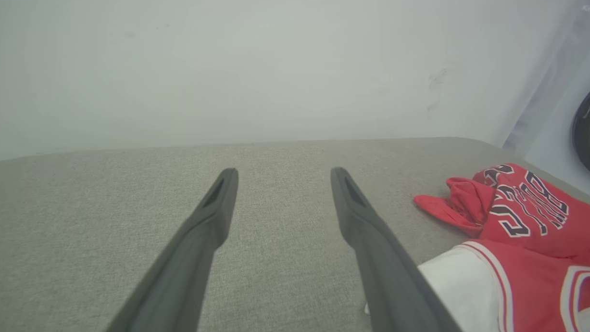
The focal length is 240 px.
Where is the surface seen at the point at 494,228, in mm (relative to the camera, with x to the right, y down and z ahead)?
(210, 66, 245)

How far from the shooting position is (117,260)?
20.6 cm

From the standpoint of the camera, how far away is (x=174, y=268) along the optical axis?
0.199 ft

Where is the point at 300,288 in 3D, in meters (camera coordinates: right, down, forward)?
(0.005, 0.107, 0.207)

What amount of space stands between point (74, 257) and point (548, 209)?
510 mm

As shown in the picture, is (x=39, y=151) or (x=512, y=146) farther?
(x=512, y=146)

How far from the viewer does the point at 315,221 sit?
0.897 ft

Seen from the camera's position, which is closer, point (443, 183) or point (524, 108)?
point (443, 183)

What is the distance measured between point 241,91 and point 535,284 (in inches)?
23.09

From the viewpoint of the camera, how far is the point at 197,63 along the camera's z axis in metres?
0.508

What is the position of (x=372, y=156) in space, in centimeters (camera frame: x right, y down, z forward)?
(14.3, -1.8, 43.5)

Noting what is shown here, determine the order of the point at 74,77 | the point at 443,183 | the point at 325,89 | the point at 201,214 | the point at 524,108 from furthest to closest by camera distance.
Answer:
the point at 524,108 → the point at 325,89 → the point at 74,77 → the point at 443,183 → the point at 201,214

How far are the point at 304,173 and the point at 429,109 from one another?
2.137 ft

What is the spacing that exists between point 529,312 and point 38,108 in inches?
32.62

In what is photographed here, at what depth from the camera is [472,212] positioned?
0.269 metres

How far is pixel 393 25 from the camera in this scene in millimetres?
598

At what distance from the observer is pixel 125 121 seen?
526 mm

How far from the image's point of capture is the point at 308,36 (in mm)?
548

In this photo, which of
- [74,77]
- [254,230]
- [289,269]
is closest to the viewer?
[289,269]

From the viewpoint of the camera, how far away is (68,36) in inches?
16.26

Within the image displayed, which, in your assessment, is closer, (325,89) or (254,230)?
(254,230)

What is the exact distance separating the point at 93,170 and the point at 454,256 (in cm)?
45.0

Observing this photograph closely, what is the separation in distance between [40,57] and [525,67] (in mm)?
1428
